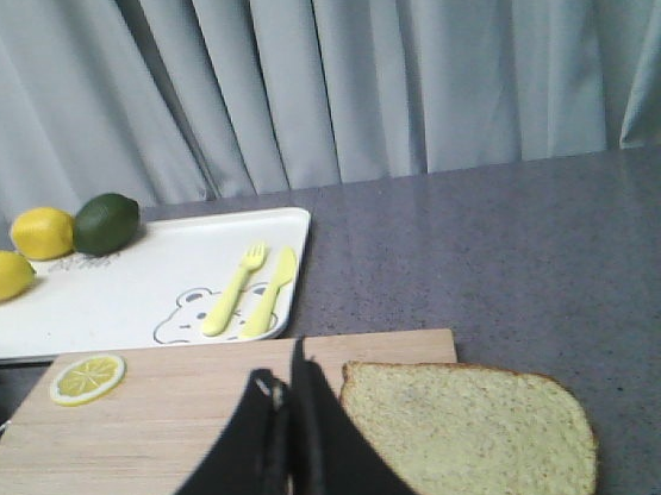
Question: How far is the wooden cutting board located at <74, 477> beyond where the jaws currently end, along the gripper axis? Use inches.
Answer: about 8.2 in

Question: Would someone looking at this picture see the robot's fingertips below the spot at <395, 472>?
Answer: no

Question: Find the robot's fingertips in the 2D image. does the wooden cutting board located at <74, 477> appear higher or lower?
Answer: lower

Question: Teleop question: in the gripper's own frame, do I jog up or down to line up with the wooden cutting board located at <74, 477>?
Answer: down

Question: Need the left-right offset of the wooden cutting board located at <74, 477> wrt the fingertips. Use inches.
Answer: left by 5.3 in

